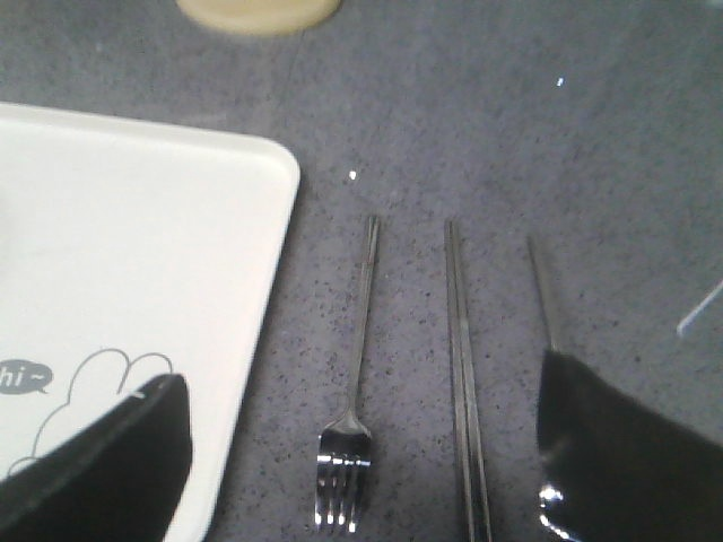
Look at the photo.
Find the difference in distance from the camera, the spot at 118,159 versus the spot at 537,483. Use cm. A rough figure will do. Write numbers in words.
ten centimetres

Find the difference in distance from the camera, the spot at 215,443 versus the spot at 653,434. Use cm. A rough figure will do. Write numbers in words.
eighteen centimetres

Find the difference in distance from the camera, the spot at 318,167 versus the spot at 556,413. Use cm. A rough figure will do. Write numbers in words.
twenty-seven centimetres

